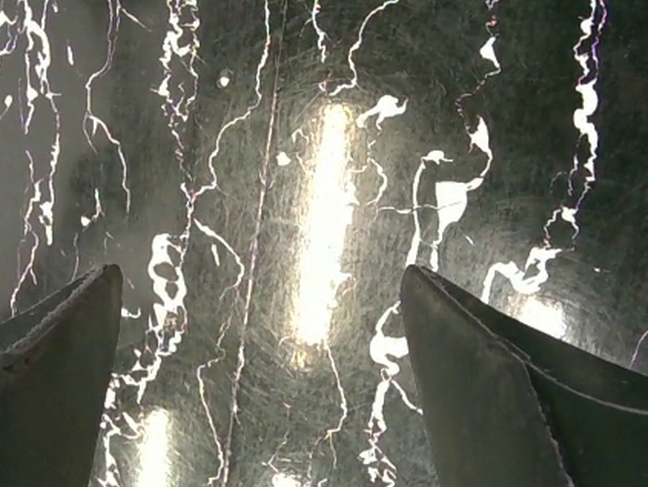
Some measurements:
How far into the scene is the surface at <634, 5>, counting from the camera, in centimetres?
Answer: It's roughly 22.0 centimetres from the lens.
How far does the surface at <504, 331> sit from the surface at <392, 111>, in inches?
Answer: roughly 6.8 inches
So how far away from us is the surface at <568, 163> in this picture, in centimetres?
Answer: The camera is 24.1 centimetres from the surface at <568, 163>.
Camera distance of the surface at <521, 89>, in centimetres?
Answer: The depth is 24.0 centimetres.
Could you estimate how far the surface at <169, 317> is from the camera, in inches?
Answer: Somewhere near 13.2 inches.
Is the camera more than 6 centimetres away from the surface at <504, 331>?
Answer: yes
